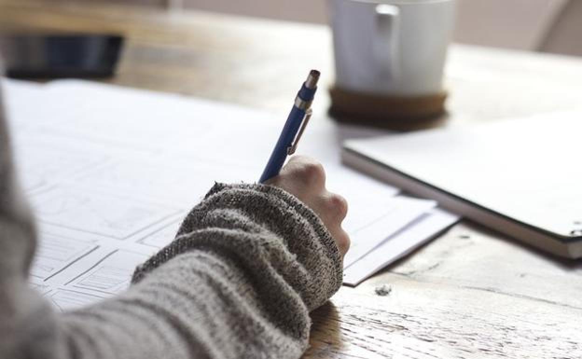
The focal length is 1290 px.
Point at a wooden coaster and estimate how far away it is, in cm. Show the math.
Pixel: (386, 109)
Endpoints: (330, 107), (443, 113)
Apparent span = √((443 − 330)² + (113 − 107)²) = 113 px
Actual span ≈ 10.3 cm
Depth = focal length × actual span / apparent span = 1290 × 10.3 / 113 = 117.6 cm
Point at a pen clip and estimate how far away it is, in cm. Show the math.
Pixel: (300, 132)
Endpoints: (289, 154), (311, 108)
Apparent span = √((311 − 289)² + (154 − 108)²) = 51 px
Actual span ≈ 3.2 cm
Depth = focal length × actual span / apparent span = 1290 × 3.2 / 51 = 80.9 cm
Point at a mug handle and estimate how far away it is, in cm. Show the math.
Pixel: (386, 40)
Endpoints: (386, 3), (386, 79)
Apparent span = 79 − 3 = 76 px
Actual span ≈ 6.5 cm
Depth = focal length × actual span / apparent span = 1290 × 6.5 / 76 = 110.3 cm
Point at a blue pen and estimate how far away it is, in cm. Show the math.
Pixel: (293, 127)
Endpoints: (261, 182), (318, 71)
Apparent span = √((318 − 261)² + (182 − 71)²) = 125 px
Actual span ≈ 7.9 cm
Depth = focal length × actual span / apparent span = 1290 × 7.9 / 125 = 81.5 cm
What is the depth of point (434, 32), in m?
1.151
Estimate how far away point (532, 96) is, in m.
1.246
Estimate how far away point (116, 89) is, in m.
1.272
